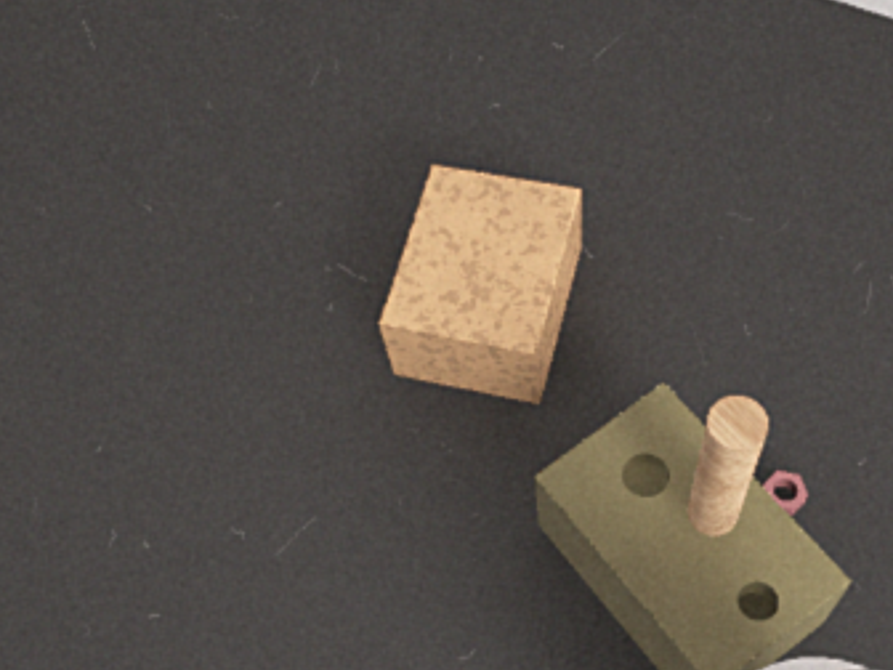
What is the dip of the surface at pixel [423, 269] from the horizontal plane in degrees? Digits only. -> 0
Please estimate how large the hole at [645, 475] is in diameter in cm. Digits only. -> 1.5
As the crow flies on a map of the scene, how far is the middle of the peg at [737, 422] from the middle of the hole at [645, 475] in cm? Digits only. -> 2.3
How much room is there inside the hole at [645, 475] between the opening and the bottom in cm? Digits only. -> 0.7
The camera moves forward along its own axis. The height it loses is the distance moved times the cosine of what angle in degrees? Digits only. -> 29
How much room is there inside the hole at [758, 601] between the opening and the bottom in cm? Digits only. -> 1.2
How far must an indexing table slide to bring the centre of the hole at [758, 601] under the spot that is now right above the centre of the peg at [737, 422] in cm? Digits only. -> 3.0
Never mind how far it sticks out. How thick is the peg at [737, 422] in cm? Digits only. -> 1.5
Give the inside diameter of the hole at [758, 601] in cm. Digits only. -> 1.2
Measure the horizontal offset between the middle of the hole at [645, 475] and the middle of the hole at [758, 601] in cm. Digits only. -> 5.1
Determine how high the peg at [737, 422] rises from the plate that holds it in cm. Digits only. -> 6.6
